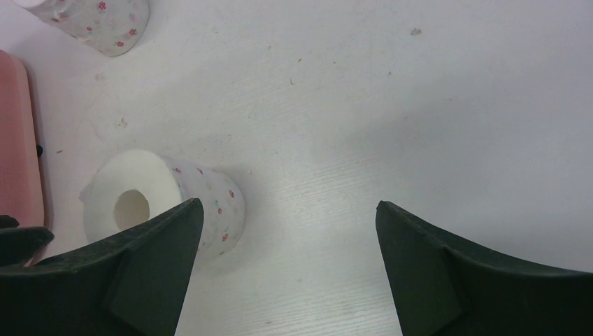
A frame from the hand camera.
The estimated depth of the surface at (342,91) from the camera is 34 centimetres.
The surface at (519,110) has a depth from the camera of 28 centimetres.
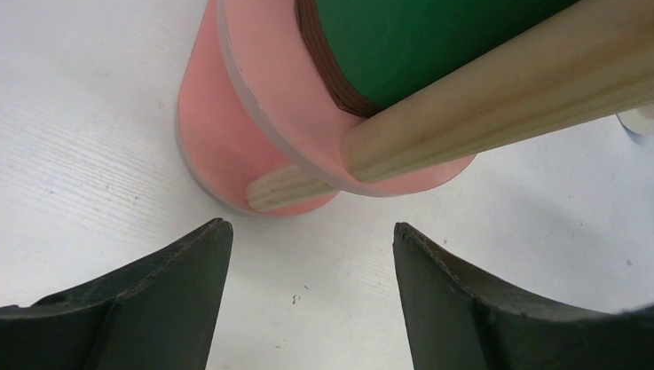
The estimated depth of the surface at (510,88) from the camera is 11 centimetres.
The surface at (340,330) has a depth from the camera of 38 centimetres.
